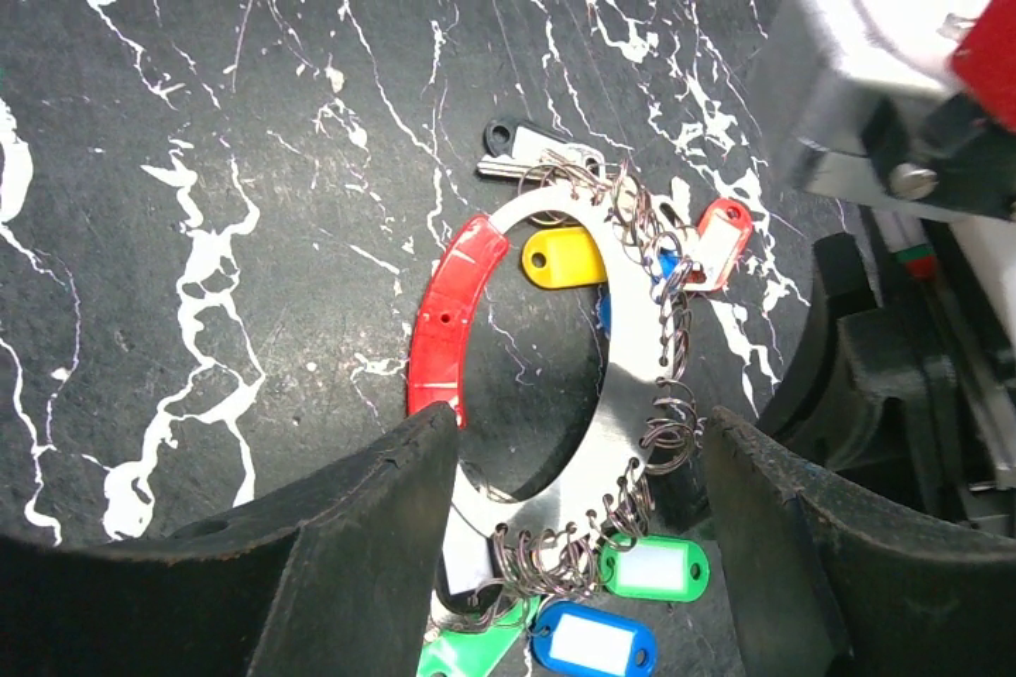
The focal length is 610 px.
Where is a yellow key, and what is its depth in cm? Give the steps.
Pixel: (562, 260)
Edge pixels: (522, 263), (599, 252)
Size in the image = sqrt((599 - 522)**2 + (263 - 252)**2) = 78 px
True size ~ 3.0 cm
Depth = focal length * true size / size in the image = 610 * 3.0 / 78 = 23.5 cm
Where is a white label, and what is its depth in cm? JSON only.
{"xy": [649, 563], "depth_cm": 21.9}
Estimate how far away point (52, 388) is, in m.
0.159
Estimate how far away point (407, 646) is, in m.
0.109
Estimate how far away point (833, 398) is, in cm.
15.0
